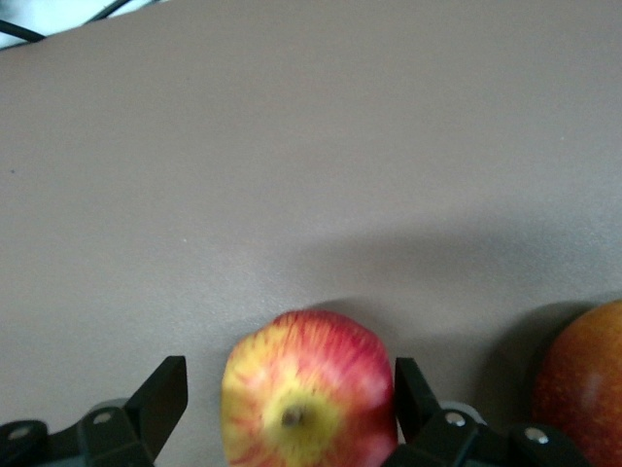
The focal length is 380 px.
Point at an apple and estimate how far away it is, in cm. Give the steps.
Position in the image: (307, 393)
Edges: (222, 388), (392, 388)
Apparent size = 392 - 222 = 170 px
Actual size ≈ 6.1 cm
Depth = focal length * actual size / apparent size = 380 * 6.1 / 170 = 13.6 cm
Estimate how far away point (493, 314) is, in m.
0.179
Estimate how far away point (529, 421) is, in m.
0.171
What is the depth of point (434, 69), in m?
0.199
